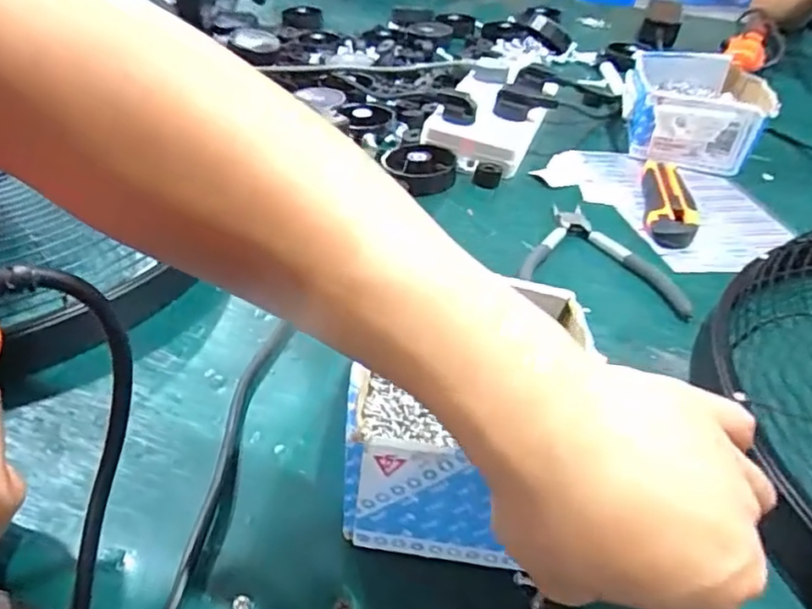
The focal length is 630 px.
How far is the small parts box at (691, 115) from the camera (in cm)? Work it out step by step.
Edges: (623, 114), (778, 114)
Real size parallel to the image plane ~ 16.5 cm
Size in pixels = 778 - 623 = 155 px
Depth = focal length * real size / size in pixels = 630 * 16.5 / 155 = 67.1 cm
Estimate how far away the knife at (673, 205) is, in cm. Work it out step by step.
Edges: (667, 163), (672, 249)
Real size parallel to the image plane ~ 7.8 cm
Size in pixels = sqrt((672 - 667)**2 + (249 - 163)**2) = 86 px
Depth = focal length * real size / size in pixels = 630 * 7.8 / 86 = 57.1 cm
